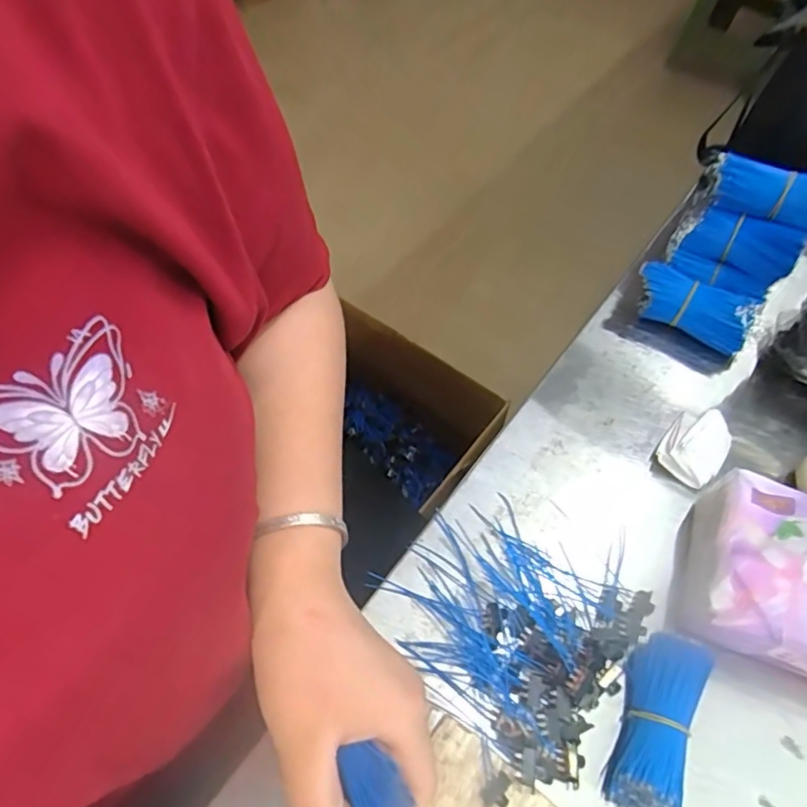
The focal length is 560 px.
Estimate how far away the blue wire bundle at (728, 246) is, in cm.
45.0
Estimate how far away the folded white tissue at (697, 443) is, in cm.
39.1
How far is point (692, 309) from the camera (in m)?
0.428
